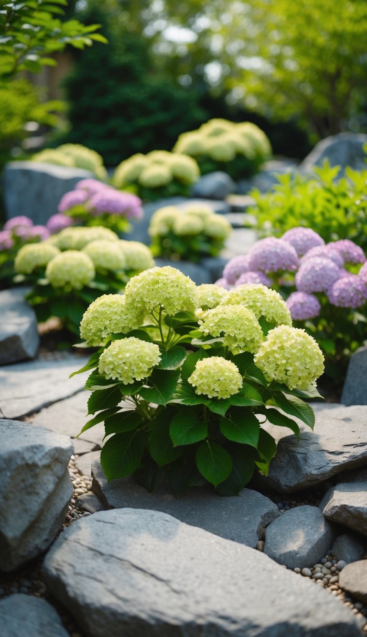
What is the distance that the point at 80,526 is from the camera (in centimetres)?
236

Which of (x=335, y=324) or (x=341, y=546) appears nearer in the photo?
(x=341, y=546)

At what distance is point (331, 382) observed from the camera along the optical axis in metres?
4.18

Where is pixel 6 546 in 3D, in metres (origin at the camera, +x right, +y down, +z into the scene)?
(-0.68, 0.88, 2.20)

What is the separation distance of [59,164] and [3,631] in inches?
295

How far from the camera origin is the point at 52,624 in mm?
2025

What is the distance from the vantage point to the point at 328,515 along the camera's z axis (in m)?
2.63

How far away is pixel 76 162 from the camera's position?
8656 millimetres

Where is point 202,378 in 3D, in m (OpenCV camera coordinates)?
(0.08, 0.26, 2.48)

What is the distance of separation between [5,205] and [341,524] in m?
7.44

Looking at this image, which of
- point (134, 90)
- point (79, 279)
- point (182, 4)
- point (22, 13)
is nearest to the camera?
point (22, 13)

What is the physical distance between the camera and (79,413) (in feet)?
12.2

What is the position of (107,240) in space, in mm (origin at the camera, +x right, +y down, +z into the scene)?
(-725, -746, 5457)

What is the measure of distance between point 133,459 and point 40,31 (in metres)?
2.85

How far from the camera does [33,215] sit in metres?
8.16

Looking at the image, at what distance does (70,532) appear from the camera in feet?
7.65

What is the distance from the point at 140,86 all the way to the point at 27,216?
4376 millimetres

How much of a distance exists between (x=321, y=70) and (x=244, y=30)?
18.4 ft

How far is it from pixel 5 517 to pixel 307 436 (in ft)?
5.29

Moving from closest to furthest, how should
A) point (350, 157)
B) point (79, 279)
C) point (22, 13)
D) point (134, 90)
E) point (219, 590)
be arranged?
point (219, 590) < point (22, 13) < point (79, 279) < point (350, 157) < point (134, 90)

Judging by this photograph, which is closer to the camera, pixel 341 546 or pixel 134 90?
pixel 341 546

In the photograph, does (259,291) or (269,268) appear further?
(269,268)

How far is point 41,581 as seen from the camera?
235 centimetres
